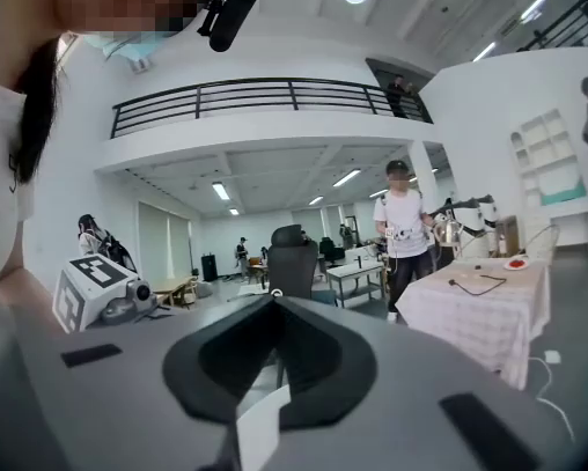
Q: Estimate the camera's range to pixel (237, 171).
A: 329 centimetres or so.
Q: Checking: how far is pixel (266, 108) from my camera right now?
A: 223 centimetres, roughly.
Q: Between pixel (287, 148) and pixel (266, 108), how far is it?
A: It comes to 75 centimetres.
